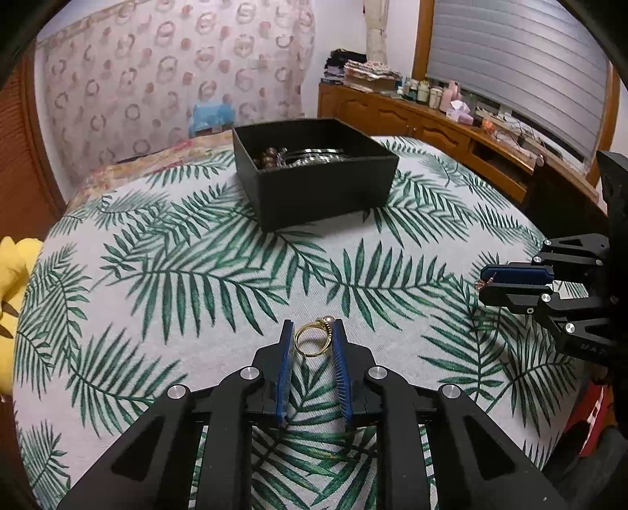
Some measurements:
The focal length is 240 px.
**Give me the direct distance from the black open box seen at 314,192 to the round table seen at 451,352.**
Around 155 mm, point to point.

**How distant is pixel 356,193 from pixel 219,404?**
Approximately 189 mm.

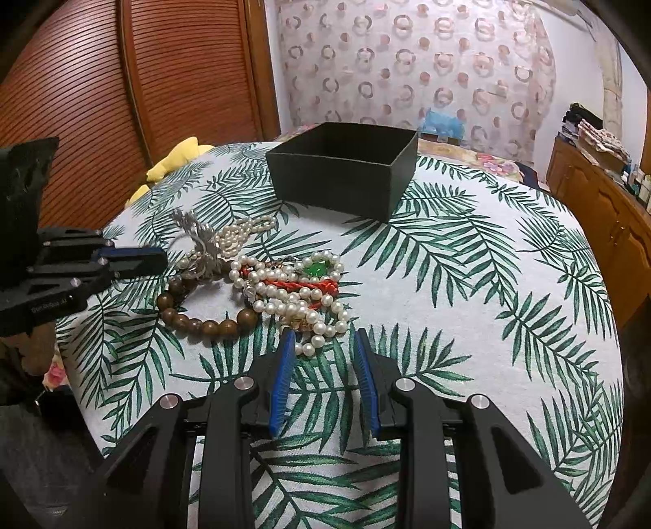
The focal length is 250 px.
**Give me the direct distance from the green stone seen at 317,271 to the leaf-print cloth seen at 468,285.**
Around 113 mm, point to point.

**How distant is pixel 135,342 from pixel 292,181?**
Approximately 207 mm.

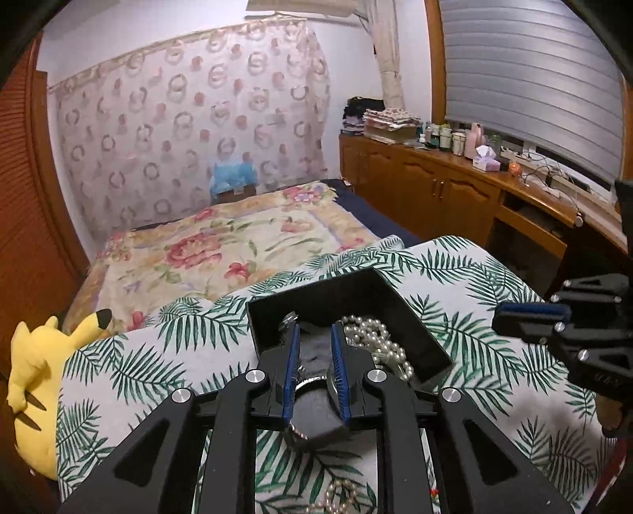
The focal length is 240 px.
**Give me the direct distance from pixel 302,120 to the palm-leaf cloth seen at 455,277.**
Around 1930 mm, point to point.

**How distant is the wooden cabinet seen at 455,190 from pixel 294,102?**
Approximately 1410 mm.

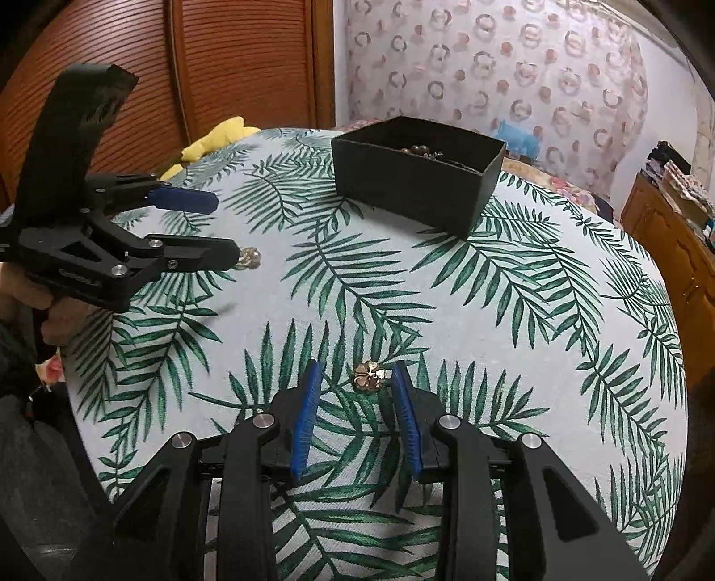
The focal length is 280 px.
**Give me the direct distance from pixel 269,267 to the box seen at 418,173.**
Around 126 mm, point to point.

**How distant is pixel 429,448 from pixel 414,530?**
Approximately 52 mm.

